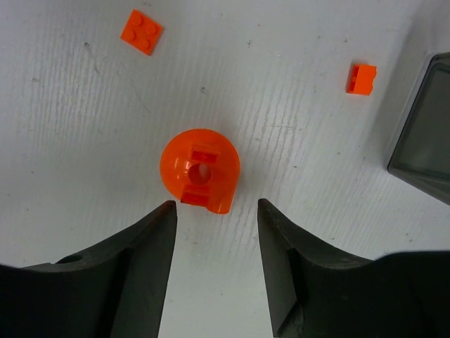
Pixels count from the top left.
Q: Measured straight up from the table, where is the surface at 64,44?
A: 0 mm
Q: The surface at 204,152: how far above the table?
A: 17 mm
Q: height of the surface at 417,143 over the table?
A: 15 mm
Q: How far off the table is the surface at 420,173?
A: 27 mm
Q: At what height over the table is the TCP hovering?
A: 25 mm
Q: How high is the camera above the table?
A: 161 mm
